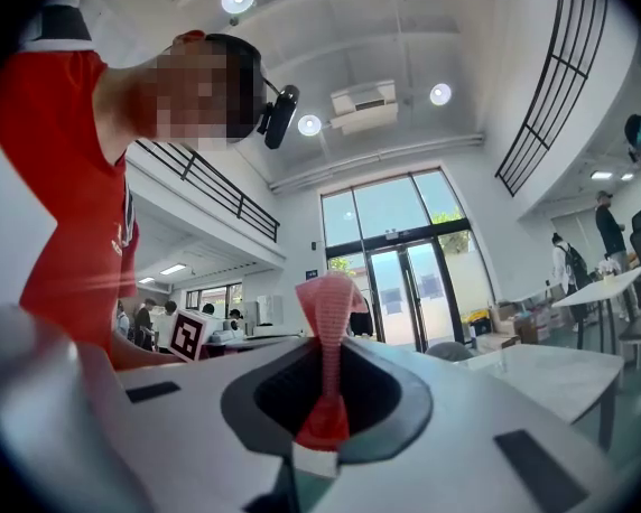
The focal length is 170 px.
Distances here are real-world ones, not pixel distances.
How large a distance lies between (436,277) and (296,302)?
284.4 cm

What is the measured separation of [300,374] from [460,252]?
154.01 inches

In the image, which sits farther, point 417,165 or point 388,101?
point 417,165

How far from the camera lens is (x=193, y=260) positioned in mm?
3291

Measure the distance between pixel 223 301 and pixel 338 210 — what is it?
3.837 meters

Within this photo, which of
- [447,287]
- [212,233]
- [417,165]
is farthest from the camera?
[417,165]

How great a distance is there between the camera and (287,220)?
411.7 cm

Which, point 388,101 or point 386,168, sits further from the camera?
point 386,168

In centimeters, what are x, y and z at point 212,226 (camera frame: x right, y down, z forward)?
(-159.6, -43.0, 227.8)

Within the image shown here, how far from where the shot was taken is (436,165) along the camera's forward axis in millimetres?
3330

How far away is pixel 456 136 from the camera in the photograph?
2855 mm

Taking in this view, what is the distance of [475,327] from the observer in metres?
2.138

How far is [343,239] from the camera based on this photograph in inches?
146.98

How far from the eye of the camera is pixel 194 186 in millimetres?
2100

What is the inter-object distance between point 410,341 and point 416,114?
509.1 cm

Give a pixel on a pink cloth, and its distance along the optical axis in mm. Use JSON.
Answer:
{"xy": [328, 335], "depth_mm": 101}

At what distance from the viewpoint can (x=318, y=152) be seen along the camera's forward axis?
396.5 cm

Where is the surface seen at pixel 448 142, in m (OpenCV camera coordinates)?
(3.058, -2.778, 2.974)
